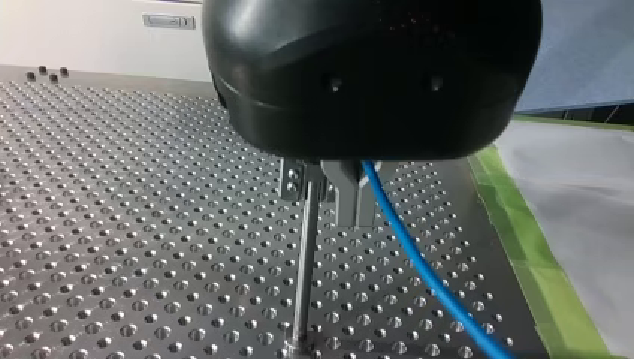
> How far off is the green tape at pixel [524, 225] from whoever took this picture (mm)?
Approx. 403 mm
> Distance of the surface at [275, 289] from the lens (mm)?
Approx. 309 mm
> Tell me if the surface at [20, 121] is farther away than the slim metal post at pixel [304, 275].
Yes
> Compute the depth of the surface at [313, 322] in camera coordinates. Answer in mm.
Approx. 284 mm
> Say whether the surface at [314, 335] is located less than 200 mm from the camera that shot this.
No
